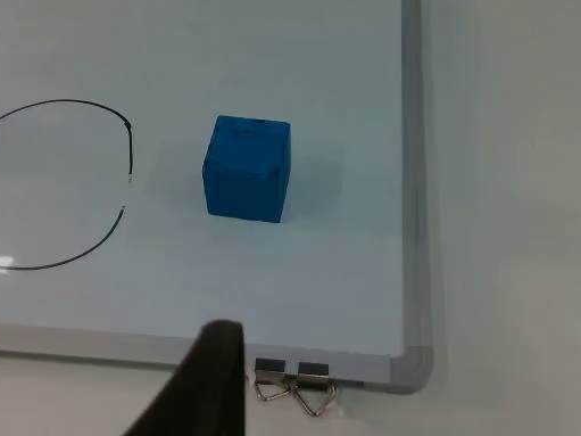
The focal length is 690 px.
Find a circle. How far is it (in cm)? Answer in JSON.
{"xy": [34, 184], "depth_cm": 49.7}
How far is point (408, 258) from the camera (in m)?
0.44
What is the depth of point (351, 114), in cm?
52.6
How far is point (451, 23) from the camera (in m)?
0.60
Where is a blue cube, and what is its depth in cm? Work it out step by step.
Pixel: (247, 169)
Endpoints: (241, 219), (252, 118)
Size in pixels = √((252 − 241)² + (219 − 118)²) = 102 px
True size ≈ 6.8 cm
Distance = focal length × true size ÷ size in pixels = 690 × 6.8 ÷ 102 = 46.0 cm
